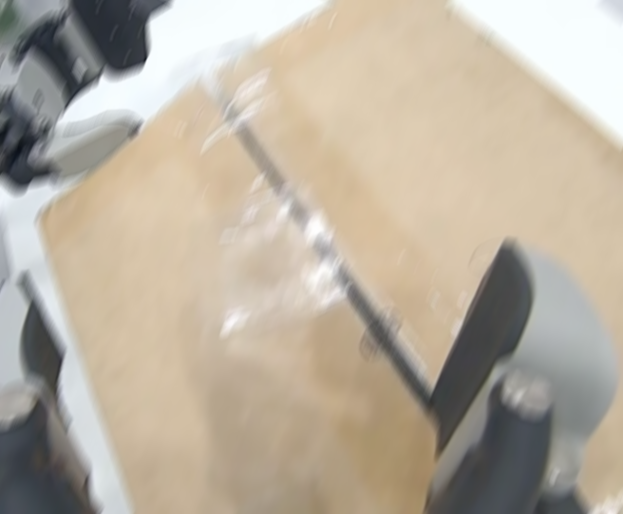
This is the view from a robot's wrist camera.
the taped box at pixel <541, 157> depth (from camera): 7.5 inches.
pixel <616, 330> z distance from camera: 6.4 inches.
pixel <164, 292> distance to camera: 7.9 inches.
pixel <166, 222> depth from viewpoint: 8.4 inches.
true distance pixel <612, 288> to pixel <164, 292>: 6.9 inches.
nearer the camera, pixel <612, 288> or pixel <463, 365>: Pixel <463, 365>.
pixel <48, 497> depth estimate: 2.6 inches.
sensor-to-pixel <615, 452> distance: 6.0 inches.
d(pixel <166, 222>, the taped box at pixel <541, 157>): 6.5 inches.
